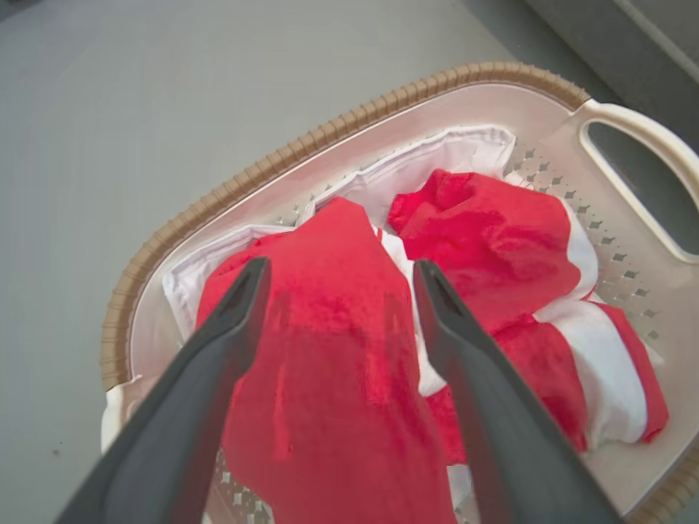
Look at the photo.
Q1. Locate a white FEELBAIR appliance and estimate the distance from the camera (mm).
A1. Not in this picture.

Q2. Guess how far the spot at pixel (533, 179) is from the lens. Roughly is fine.
A2. 248mm.

Q3. Where in the image do you see any clothing, and how far from the camera (in mm)?
A3. (331, 349), 150mm

